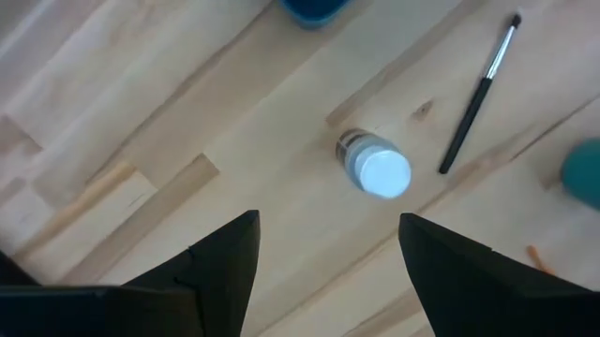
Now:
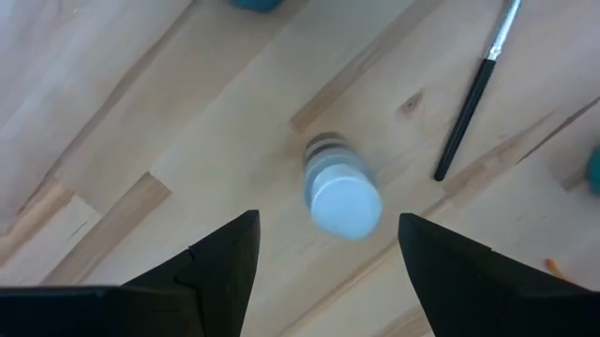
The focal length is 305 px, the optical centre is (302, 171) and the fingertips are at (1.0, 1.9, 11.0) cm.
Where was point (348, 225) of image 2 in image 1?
[384, 190]
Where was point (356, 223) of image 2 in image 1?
[390, 188]
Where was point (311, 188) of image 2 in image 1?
[354, 166]
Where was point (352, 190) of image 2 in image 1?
[391, 162]
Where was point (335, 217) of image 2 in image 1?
[376, 183]
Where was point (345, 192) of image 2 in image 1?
[385, 163]
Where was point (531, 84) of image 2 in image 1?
[520, 99]
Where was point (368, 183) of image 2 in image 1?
[404, 158]
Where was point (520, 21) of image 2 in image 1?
[514, 48]
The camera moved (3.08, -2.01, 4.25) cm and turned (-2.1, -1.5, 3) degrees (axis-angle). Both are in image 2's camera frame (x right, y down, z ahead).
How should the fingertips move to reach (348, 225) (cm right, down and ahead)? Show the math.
Match in image 1: (384, 190)
Lens distortion: small
Corrected for the turn = (384, 190) rotated by (2.1, 1.5, -3) degrees = (393, 174)
Disparity in y = 174 − 225 = -51 px
Pixels from centre = 174 − 171 = 3 px
Depth = (focal length × move down − pixels from centre × move ahead) ÷ disparity = (305 × (-2.01) − 3 × 4.25) ÷ (-51) = (-613.05 − 12.75) ÷ (-51) = -625.8 ÷ (-51) = 12.3 cm
Right of the camera = (x − centre x) × depth ÷ focal length = (348 − 302) × 12.3 ÷ 305 = 1.9 cm
Down from the camera = (y − centre y) × depth ÷ focal length = (225 − 171) × 12.3 ÷ 305 = 2.2 cm
From the fingertips = (right, down, depth) − fingertips = (1.9, 2.2, 12.3) − (1.0, 1.9, 11.0) = (0.9, 0.3, 1.3) cm
Between the fingers? maybe
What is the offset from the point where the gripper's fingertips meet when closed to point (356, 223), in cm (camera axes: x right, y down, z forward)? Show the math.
Match in image 1: (390, 188)
Lens distortion: small
Corrected for the turn = (390, 188) rotated by (2.1, 1.5, -3) degrees = (399, 172)
Disparity in y = 172 − 223 = -51 px
Pixels from centre = 172 − 171 = 1 px
Depth = (focal length × move down − pixels from centre × move ahead) ÷ disparity = (305 × (-2.01) − 1 × 4.25) ÷ (-51) = (-613.05 − 4.25) ÷ (-51) = -617.3 ÷ (-51) = 12.1 cm
Right of the camera = (x − centre x) × depth ÷ focal length = (356 − 302) × 12.1 ÷ 305 = 2.1 cm
Down from the camera = (y − centre y) × depth ÷ focal length = (223 − 171) × 12.1 ÷ 305 = 2.1 cm
From the fingertips = (right, down, depth) − fingertips = (2.1, 2.1, 12.1) − (1.0, 1.9, 11.0) = (1.1, 0.2, 1.1) cm
Between the fingers? maybe
